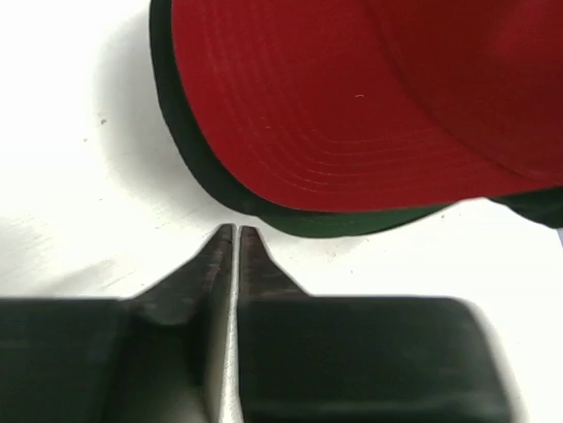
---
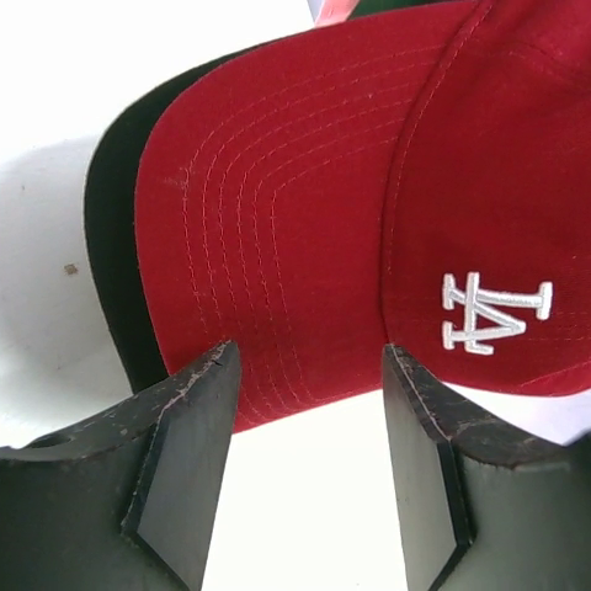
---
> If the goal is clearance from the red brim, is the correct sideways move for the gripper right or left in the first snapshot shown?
left
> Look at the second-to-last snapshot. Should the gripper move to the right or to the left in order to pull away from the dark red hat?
left
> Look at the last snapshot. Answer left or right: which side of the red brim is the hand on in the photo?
right
